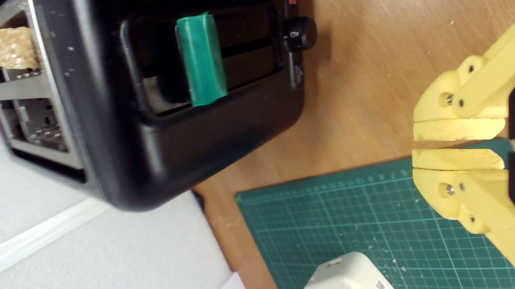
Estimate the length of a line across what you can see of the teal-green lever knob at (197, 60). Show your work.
True span ~ 2.7 cm
Opposite edges: (183, 63), (221, 55)
Apparent span = sqrt((221 - 183)**2 + (63 - 55)**2) = 39 px
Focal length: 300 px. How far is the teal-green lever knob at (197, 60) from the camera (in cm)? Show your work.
Depth = focal length * true span / apparent span = 300 * 2.7 / 39 = 20.8 cm
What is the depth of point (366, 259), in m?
0.455
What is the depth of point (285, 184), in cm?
51.5
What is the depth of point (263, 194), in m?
0.562
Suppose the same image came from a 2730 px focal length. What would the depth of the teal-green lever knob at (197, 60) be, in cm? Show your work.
Depth = focal length * true span / apparent span = 2730 * 2.7 / 39 = 189.0 cm
